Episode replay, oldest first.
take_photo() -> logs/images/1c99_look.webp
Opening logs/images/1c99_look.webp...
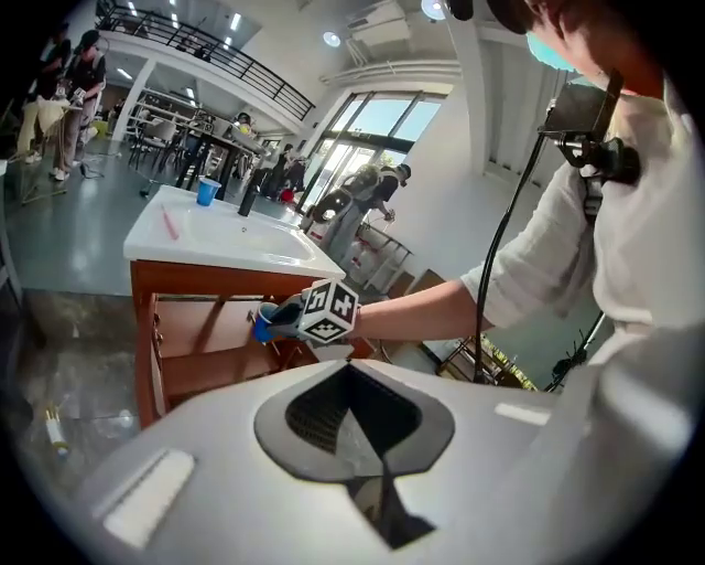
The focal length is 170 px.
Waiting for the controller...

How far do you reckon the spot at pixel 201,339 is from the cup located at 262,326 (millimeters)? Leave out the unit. 315
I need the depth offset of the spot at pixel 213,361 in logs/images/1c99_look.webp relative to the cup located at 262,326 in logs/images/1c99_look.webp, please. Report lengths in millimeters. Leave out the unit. 268
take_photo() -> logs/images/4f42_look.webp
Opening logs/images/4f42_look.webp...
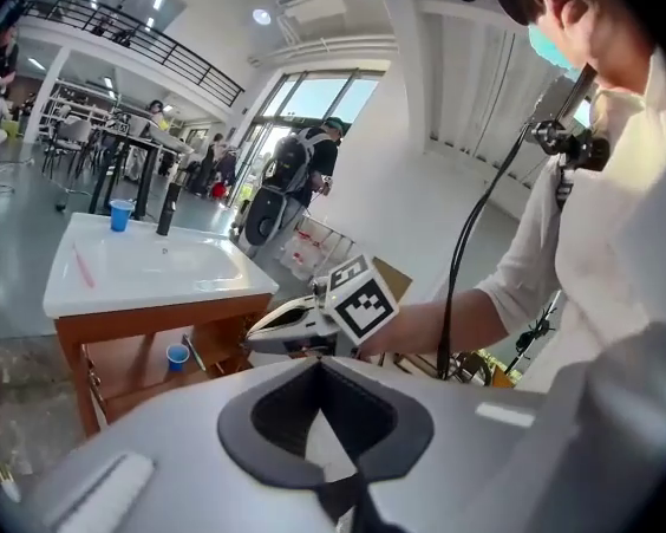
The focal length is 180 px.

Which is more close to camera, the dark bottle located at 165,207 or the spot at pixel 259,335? spot at pixel 259,335
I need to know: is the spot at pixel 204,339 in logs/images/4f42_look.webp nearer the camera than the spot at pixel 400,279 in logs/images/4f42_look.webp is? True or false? True
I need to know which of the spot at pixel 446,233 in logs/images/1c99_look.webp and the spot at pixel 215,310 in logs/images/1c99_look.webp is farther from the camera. spot at pixel 446,233 in logs/images/1c99_look.webp
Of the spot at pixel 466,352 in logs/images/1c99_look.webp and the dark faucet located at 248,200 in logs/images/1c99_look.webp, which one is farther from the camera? spot at pixel 466,352 in logs/images/1c99_look.webp
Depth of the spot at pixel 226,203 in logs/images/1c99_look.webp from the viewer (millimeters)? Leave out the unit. 506
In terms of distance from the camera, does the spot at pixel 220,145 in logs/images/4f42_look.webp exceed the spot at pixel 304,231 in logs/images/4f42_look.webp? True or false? True
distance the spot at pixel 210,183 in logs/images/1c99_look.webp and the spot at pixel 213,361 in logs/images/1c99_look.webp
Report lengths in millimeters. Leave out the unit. 740
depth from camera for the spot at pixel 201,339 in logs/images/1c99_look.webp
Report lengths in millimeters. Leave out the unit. 415
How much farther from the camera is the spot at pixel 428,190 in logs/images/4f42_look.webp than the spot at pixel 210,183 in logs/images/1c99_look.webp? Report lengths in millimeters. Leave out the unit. 1805
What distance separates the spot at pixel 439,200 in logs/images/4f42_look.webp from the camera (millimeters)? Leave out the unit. 2138
